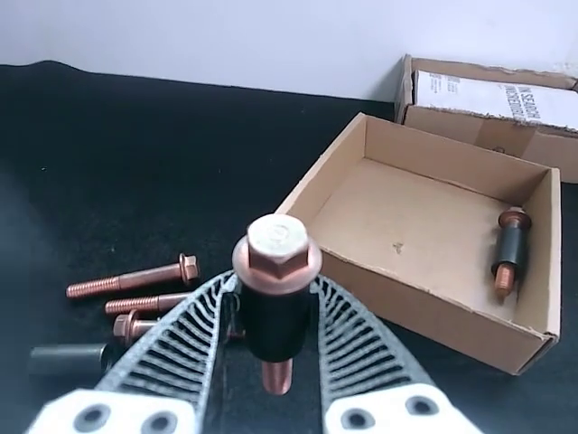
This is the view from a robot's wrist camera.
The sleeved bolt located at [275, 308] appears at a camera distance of 4.4 inches.
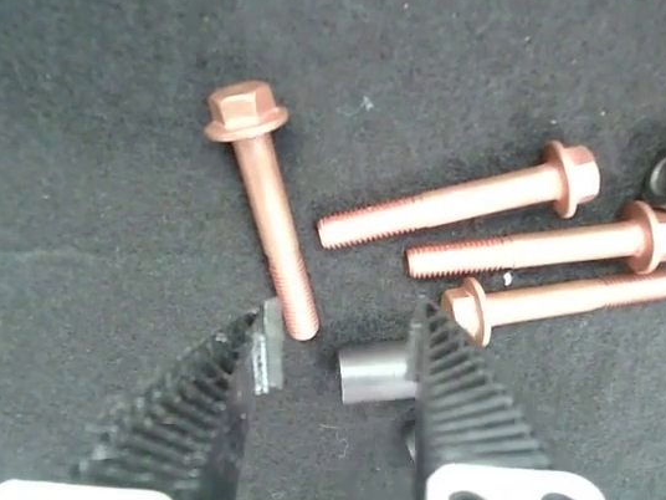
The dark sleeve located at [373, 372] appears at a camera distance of 6.0 inches.
